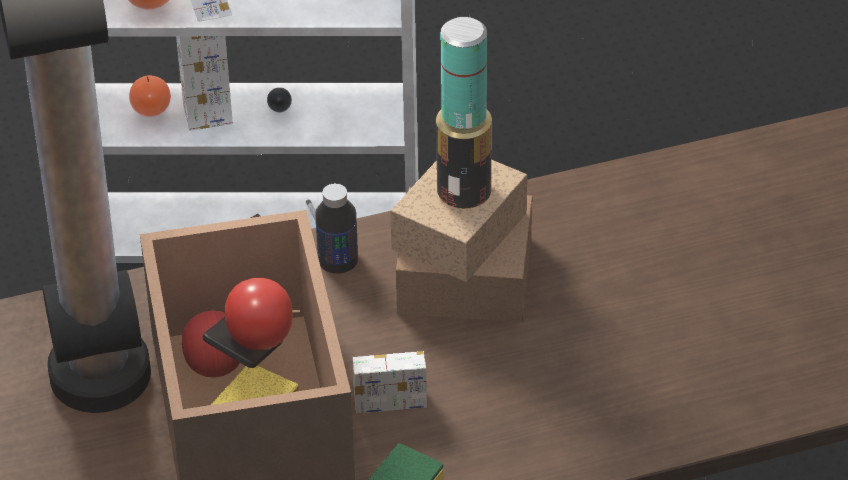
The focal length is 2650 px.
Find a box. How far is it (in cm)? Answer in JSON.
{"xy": [389, 382], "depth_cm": 312.1}
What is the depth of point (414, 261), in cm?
322.6
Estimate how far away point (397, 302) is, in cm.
325.6
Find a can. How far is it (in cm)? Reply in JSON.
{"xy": [464, 163], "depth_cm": 313.7}
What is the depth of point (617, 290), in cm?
329.5
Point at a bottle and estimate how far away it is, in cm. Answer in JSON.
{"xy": [336, 231], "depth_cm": 327.1}
